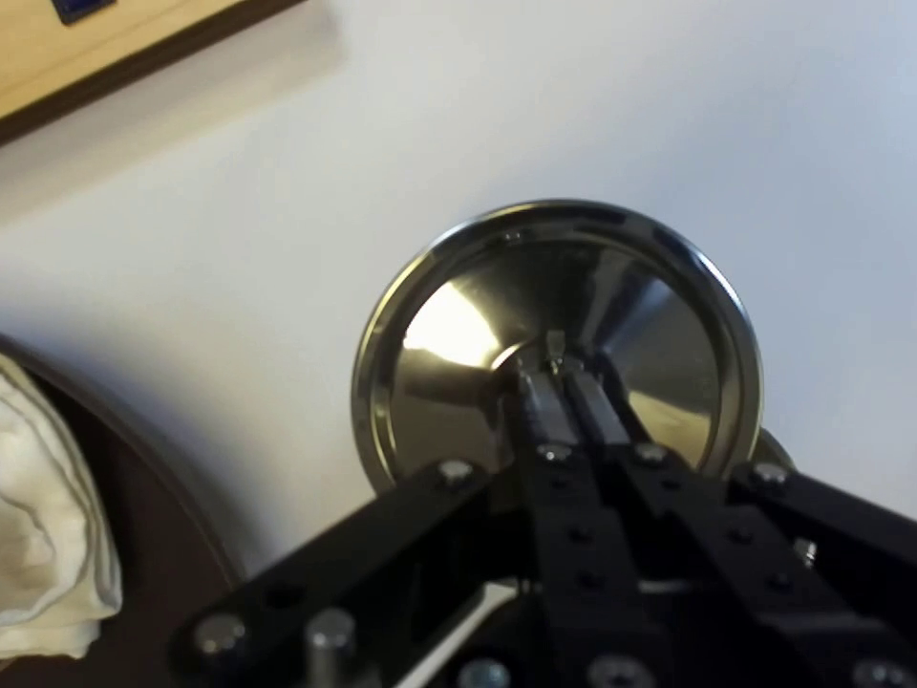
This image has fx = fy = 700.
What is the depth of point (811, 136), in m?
0.258
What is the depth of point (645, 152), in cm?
26.4
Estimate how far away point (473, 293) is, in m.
0.191
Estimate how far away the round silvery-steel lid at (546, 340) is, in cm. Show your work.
Actual size ≈ 10.7 cm
Edge pixels: (359, 349), (753, 332)
Size in pixels = √((753 - 359)² + (349 - 332)²) = 394 px
Depth = focal length × actual size / size in pixels = 700 × 10.7 / 394 = 19.0 cm
